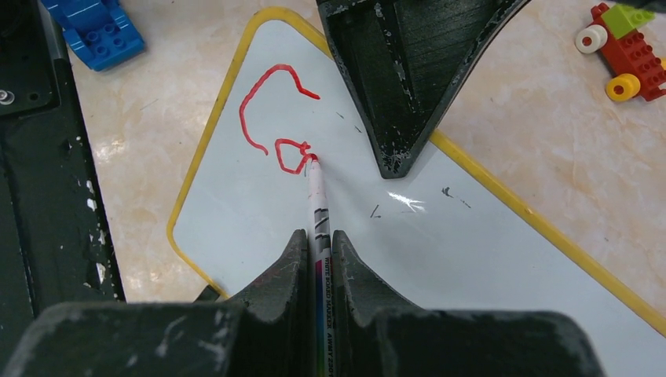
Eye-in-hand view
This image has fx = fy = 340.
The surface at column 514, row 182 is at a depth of 0.349 m.
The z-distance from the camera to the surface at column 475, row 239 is 0.158 m.
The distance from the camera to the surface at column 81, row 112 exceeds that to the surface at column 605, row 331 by 0.173 m.
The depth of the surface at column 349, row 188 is 0.183 m.
